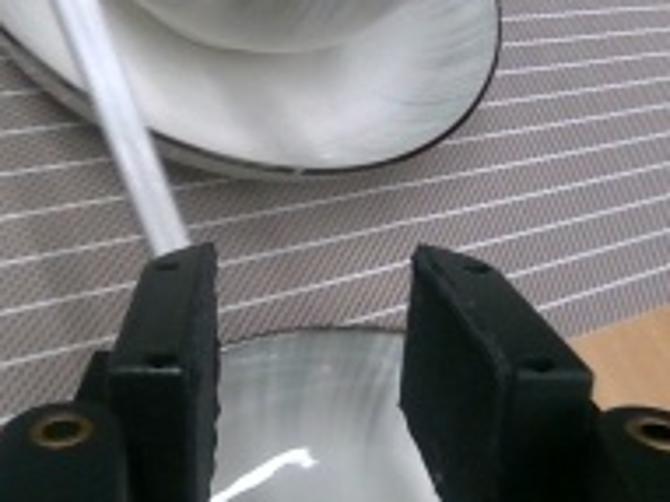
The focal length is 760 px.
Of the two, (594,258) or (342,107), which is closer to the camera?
(342,107)

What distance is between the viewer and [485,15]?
25.8cm

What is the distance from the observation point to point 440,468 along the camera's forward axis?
0.314 ft

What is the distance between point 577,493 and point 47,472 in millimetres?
52

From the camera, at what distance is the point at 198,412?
8.1 centimetres

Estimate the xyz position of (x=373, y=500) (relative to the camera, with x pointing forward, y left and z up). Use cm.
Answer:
(17.4, -0.8, -5.7)

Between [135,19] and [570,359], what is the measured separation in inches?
7.22

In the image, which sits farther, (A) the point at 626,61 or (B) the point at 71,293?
(A) the point at 626,61

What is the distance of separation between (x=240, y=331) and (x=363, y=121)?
81 mm

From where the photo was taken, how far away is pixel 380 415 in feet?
0.570

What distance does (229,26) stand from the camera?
189 mm

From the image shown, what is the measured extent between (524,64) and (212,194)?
15.2 cm

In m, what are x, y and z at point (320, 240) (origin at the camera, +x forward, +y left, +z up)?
(0.224, 0.005, 0.003)

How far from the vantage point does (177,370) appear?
75 millimetres

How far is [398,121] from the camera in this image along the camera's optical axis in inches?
9.45

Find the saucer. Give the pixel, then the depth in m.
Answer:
(338, 103), 0.242 m

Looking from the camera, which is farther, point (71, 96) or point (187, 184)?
point (187, 184)

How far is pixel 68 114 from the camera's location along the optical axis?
208 mm

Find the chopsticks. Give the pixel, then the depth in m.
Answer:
(92,50), 0.175 m
